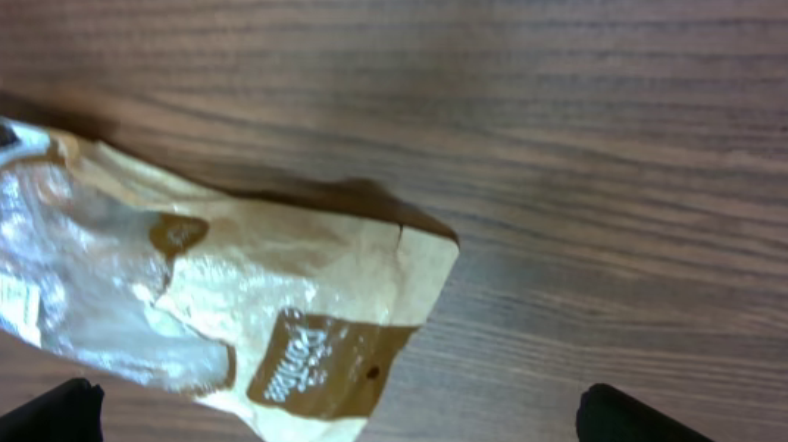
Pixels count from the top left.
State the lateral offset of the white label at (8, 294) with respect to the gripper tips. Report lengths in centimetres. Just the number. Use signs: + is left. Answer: +15.2
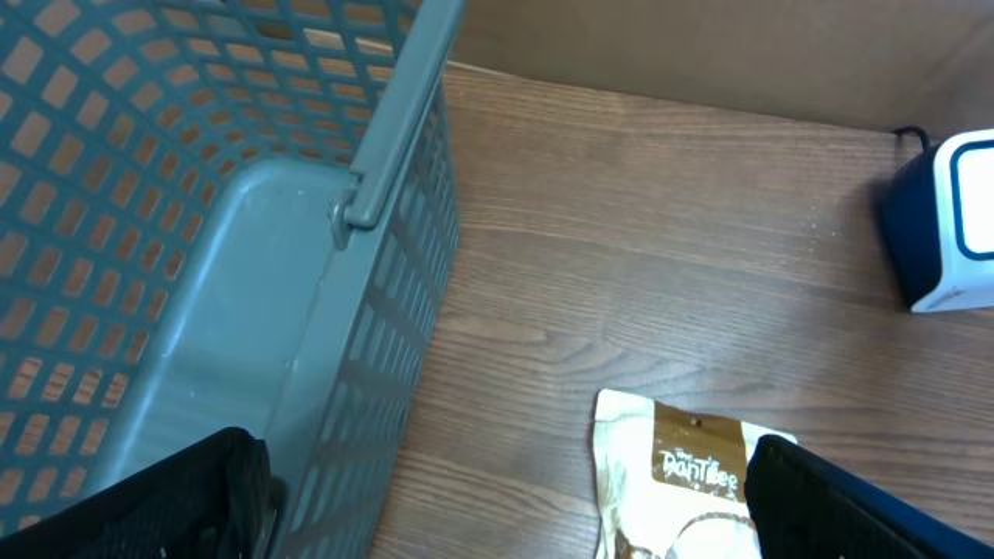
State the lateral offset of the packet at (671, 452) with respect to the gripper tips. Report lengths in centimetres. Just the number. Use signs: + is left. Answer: -12.6
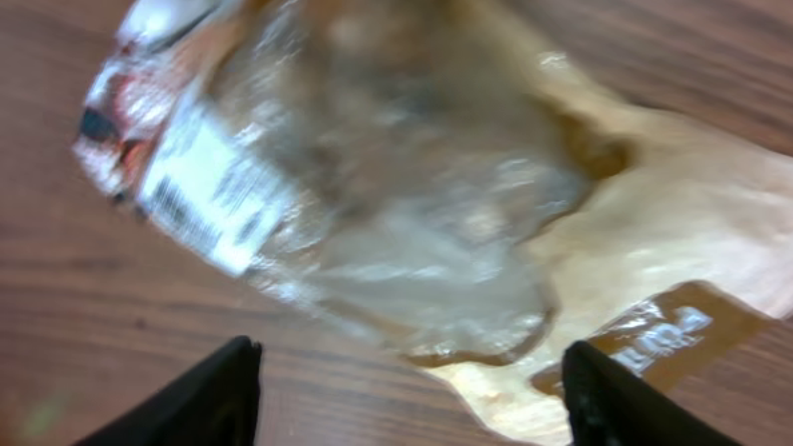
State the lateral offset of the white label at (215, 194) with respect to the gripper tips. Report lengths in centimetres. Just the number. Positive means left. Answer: +5.4
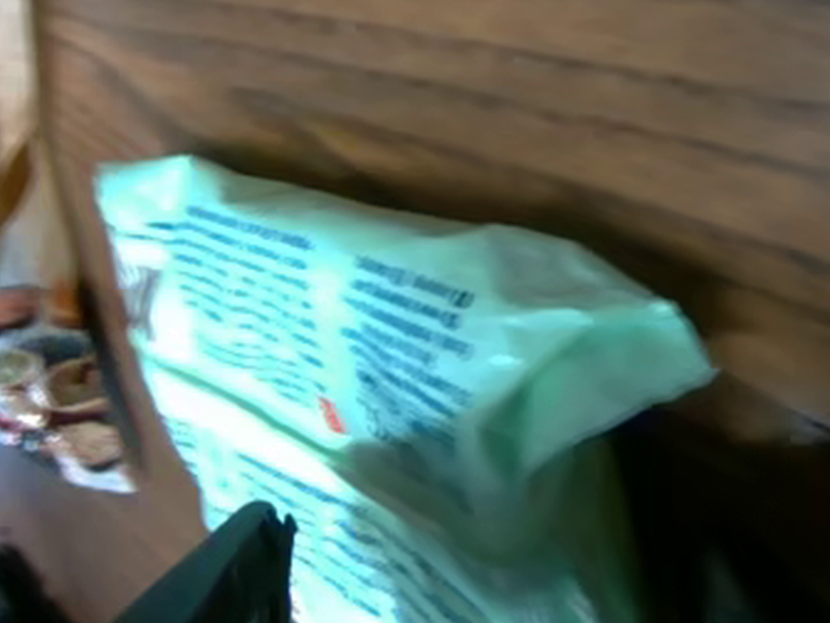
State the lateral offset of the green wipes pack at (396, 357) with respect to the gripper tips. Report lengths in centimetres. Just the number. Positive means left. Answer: +1.2
